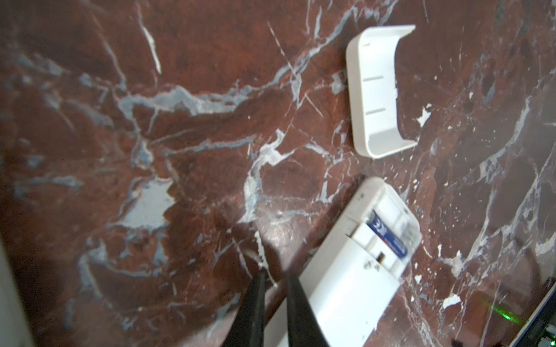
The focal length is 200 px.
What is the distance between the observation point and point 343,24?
0.095 meters

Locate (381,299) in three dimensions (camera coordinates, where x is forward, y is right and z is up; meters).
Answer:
(0.106, 0.055, -0.062)

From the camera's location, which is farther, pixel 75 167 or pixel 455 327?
pixel 455 327

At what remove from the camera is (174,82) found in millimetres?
72

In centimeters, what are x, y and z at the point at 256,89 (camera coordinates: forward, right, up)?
(8.3, -0.9, 3.3)

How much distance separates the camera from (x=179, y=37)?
2.76 inches

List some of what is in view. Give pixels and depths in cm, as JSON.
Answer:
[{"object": "marble table", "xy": [176, 88], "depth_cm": 7.2}]

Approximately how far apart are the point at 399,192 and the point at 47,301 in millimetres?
171

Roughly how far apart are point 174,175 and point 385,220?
104 mm

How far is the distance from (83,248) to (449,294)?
25.0cm

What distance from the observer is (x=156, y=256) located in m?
0.078

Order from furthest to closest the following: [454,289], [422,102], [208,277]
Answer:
[454,289] > [422,102] > [208,277]

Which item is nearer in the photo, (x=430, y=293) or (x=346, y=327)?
(x=346, y=327)

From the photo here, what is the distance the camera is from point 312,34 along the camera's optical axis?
0.089m

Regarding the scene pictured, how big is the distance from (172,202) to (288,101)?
0.063 meters

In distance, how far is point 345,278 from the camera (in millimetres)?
94

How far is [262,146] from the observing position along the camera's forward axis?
8.8cm

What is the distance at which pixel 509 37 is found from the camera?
0.152 metres
